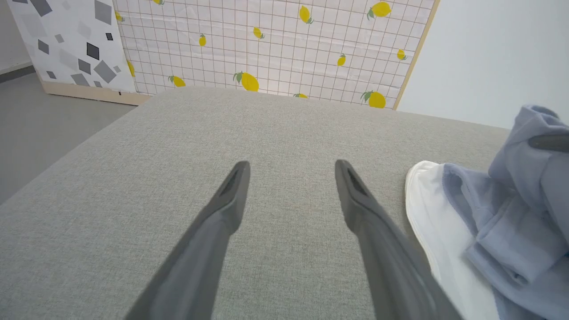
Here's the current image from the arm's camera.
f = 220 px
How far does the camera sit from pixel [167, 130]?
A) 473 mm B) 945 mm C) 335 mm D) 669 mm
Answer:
C)
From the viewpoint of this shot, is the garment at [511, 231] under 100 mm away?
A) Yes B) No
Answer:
B)
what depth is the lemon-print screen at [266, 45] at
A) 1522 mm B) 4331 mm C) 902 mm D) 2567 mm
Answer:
C)
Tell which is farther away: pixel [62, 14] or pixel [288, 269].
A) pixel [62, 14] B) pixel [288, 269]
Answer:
A)
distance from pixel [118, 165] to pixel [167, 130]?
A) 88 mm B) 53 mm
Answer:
A)
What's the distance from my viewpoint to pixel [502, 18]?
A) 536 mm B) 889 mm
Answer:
B)
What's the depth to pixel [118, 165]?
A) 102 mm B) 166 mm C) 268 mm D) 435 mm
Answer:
C)
